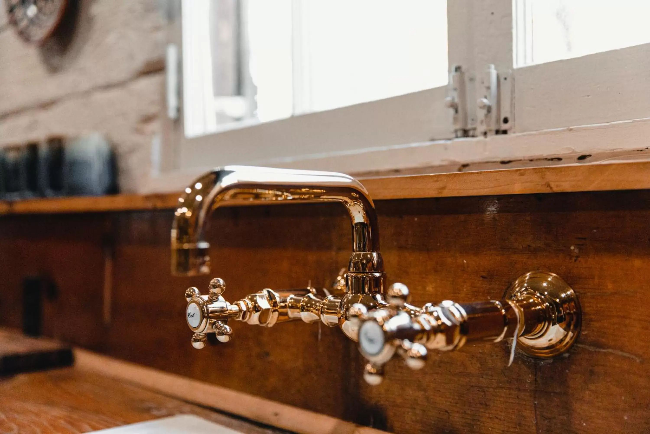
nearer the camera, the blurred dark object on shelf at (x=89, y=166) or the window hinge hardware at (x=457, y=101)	The window hinge hardware.
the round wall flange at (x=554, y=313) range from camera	77.2 centimeters.
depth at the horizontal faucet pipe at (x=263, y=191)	70.4 centimeters.
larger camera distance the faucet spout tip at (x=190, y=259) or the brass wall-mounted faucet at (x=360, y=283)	The brass wall-mounted faucet.
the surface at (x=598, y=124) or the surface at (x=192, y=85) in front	The surface at (x=598, y=124).
